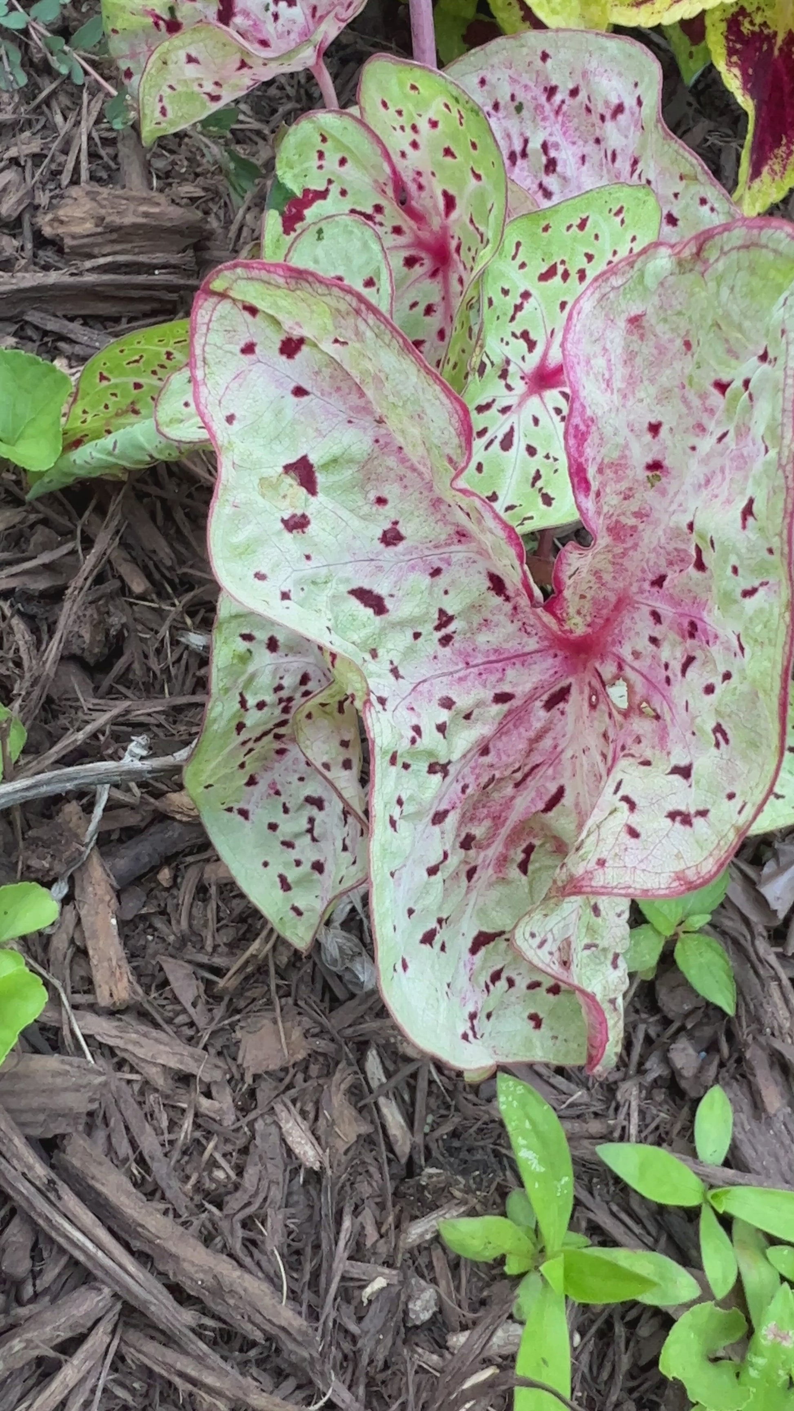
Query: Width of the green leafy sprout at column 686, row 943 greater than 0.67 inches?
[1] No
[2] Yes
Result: 2
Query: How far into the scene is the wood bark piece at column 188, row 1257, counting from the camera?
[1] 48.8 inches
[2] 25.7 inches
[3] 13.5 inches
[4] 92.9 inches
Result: 3
